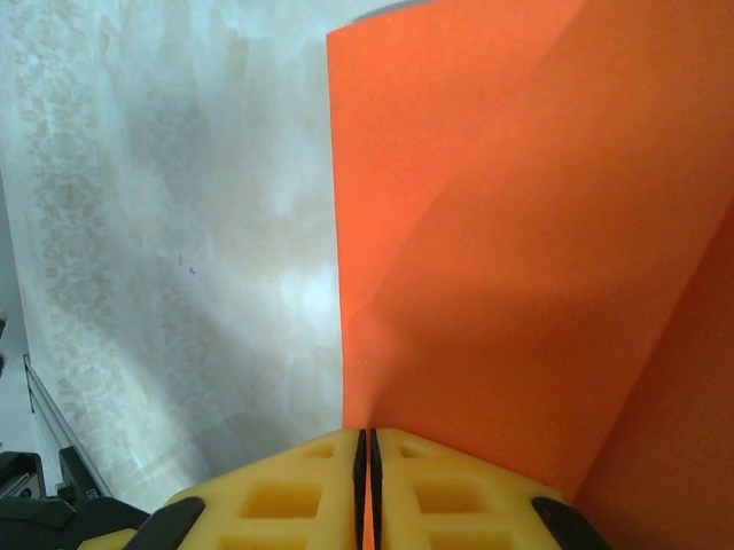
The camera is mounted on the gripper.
### Estimate how far from the lens the point at x=254, y=307 is.
A) 272 mm B) 129 mm
B

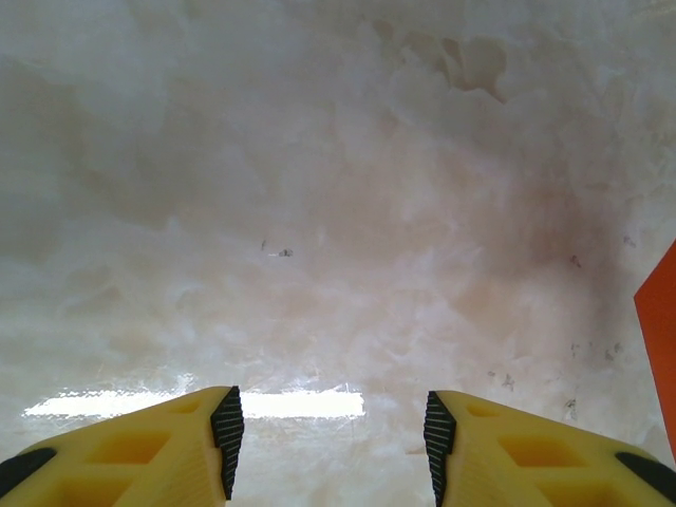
### Estimate how far from the lens the point at x=624, y=440 is.
A) 292 mm B) 141 mm
A

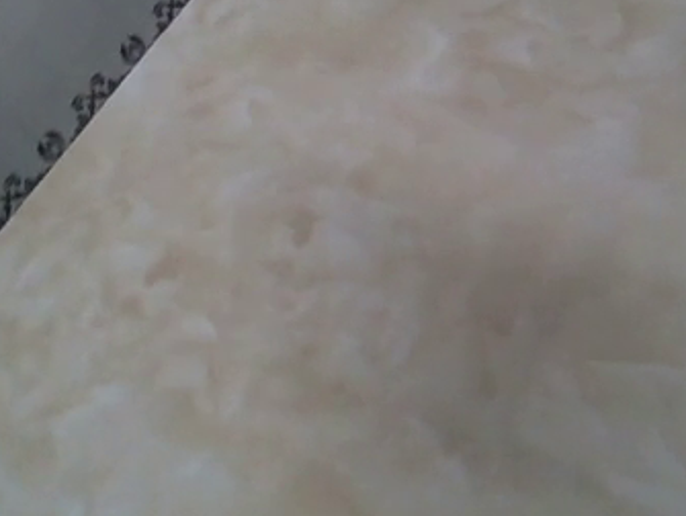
### Estimate how far from the lens the point at x=598, y=338 is.
A) 45 mm B) 207 mm C) 21 mm D) 96 mm
B

